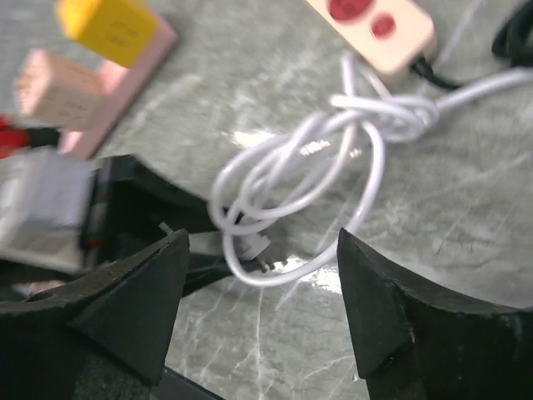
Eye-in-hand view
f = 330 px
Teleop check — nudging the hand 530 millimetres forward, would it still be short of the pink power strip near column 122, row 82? no
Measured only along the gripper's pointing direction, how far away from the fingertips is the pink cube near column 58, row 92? 205 millimetres
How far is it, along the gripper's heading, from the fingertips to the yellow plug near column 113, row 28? 233 millimetres
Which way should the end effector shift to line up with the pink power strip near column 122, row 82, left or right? left
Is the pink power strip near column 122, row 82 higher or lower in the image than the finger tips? higher
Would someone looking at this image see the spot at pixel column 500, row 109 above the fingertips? yes
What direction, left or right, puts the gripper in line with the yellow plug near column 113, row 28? left
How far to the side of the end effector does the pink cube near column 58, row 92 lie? left 210 millimetres
